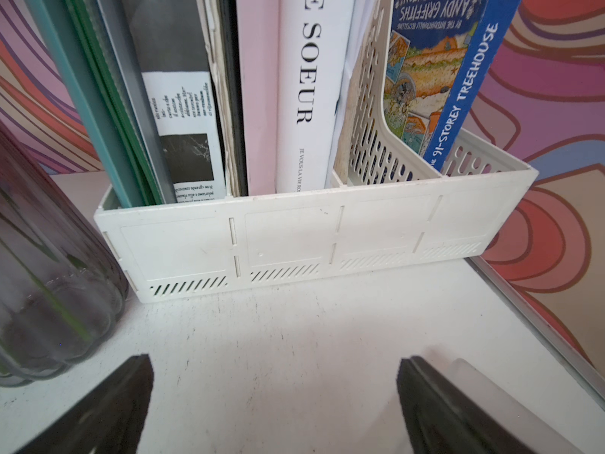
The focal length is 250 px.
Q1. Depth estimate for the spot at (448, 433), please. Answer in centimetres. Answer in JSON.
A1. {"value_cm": 7}

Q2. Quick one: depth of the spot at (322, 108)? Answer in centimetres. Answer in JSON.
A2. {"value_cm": 17}

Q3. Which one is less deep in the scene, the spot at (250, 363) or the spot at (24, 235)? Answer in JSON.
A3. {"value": "spot at (24, 235)"}

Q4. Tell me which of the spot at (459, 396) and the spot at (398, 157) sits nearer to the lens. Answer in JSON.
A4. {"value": "spot at (459, 396)"}

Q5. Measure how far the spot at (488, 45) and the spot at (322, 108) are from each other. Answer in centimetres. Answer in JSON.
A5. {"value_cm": 13}

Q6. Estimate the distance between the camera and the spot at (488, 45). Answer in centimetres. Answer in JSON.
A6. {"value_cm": 20}

